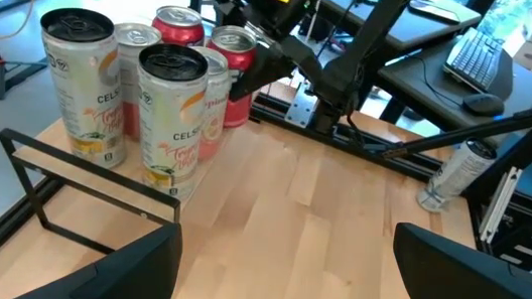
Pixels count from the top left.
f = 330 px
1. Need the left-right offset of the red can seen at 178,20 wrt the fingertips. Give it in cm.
9.3 cm to the left.
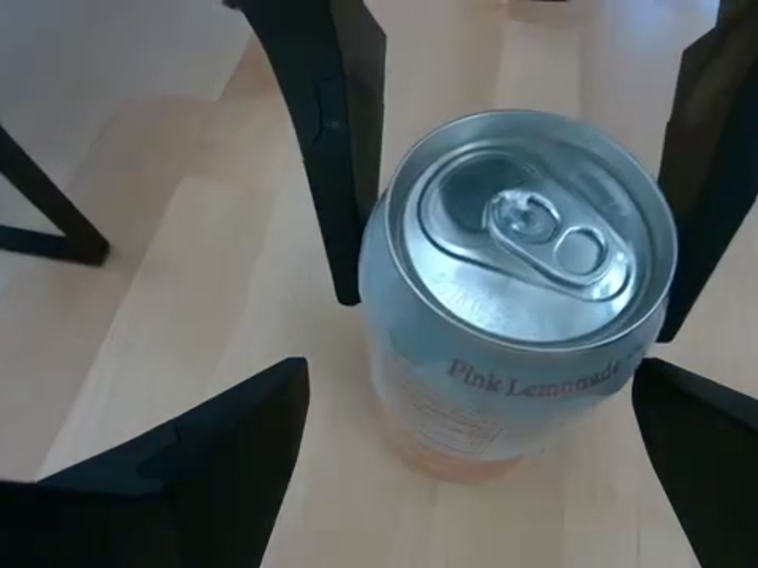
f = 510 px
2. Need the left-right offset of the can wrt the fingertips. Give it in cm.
0.9 cm to the right.
